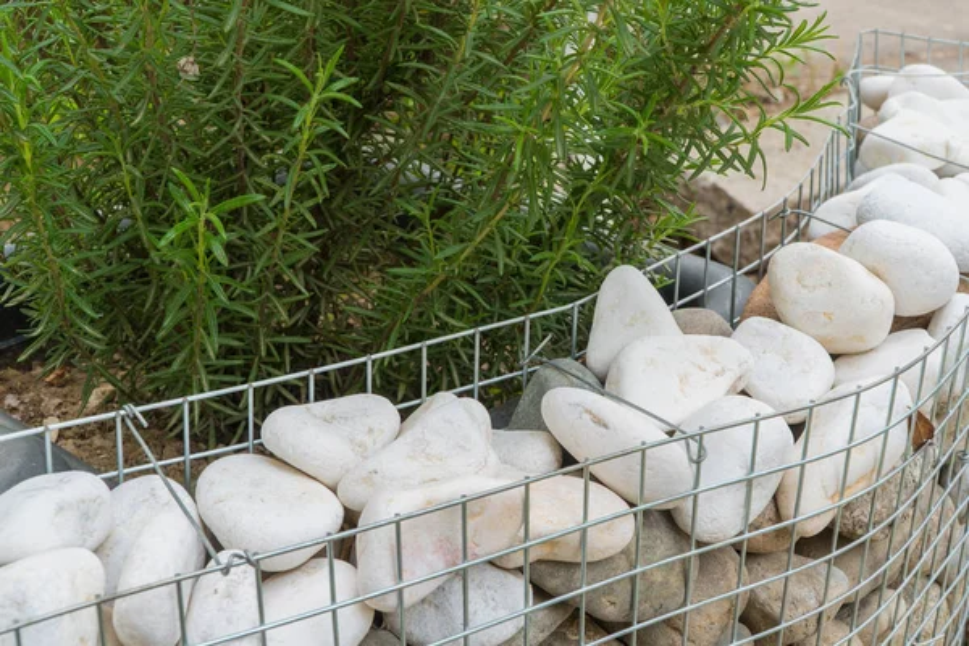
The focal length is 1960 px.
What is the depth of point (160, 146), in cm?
158.4
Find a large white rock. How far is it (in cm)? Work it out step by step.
Location: (432, 535)
Opposite edges: (357, 572), (522, 491)
Span in the image = √((522 − 357)² + (572 − 491)²) = 184 px
Actual span ≈ 13.0 cm
Distance = focal length × actual span / span in the image = 1960 × 13.0 / 184 = 138.5 cm
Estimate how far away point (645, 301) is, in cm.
164.9
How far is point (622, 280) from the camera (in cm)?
165.1
